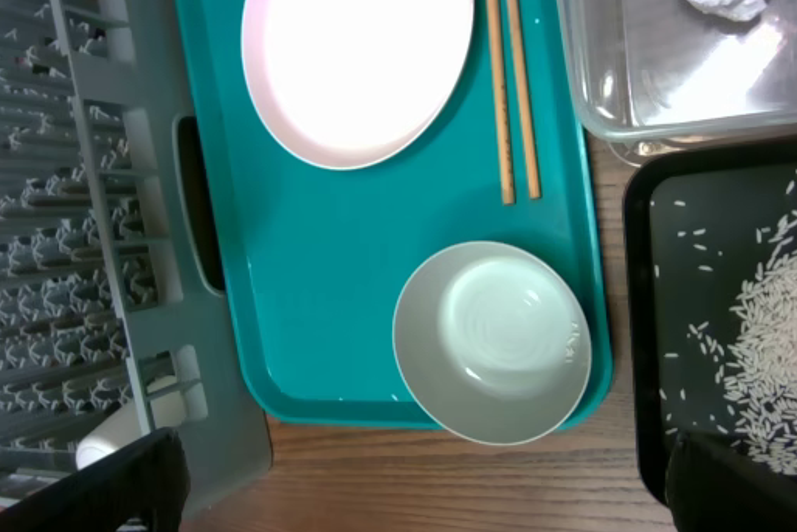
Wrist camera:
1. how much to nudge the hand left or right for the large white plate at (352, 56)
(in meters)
Left: 0.05 meters.
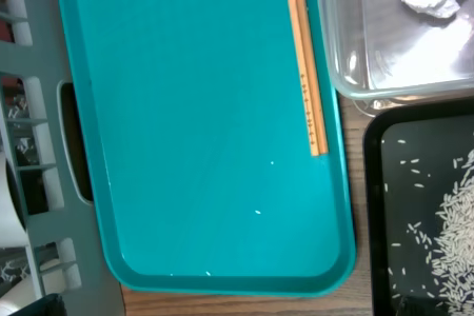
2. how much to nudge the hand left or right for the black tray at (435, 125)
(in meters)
Right: 0.16 meters.
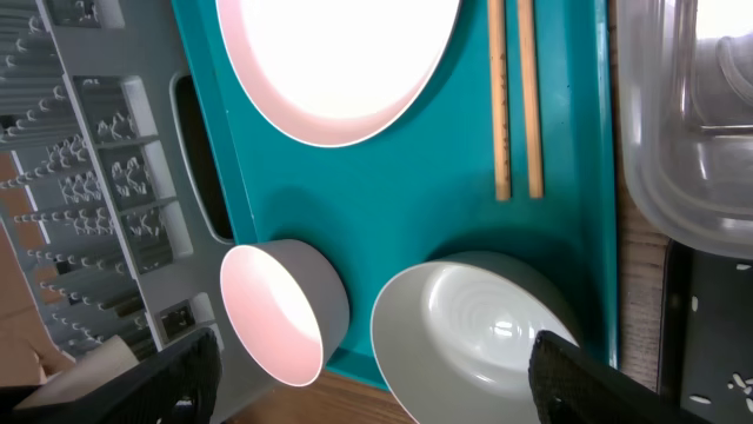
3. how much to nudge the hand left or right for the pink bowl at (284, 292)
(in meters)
Left: 0.08 meters.
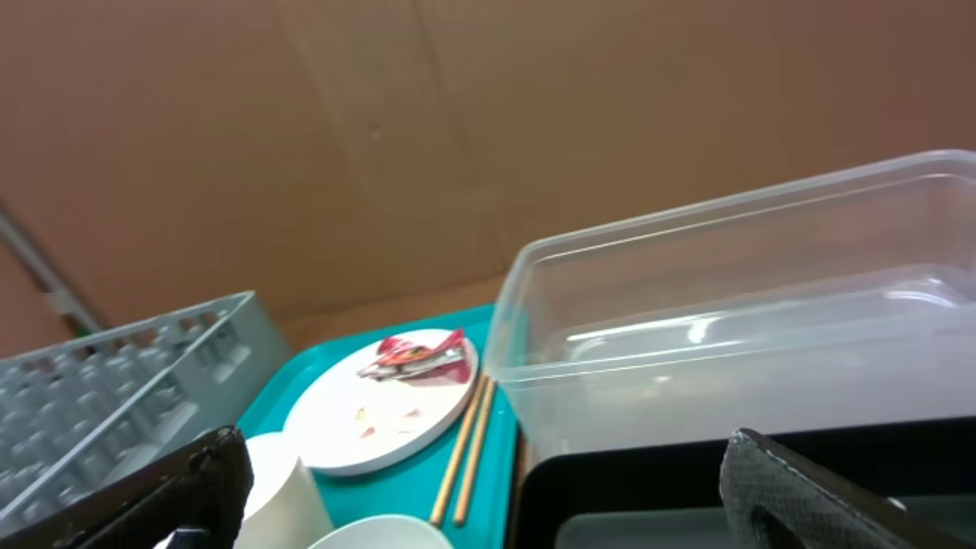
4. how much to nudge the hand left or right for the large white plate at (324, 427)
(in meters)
Left: 0.15 meters.
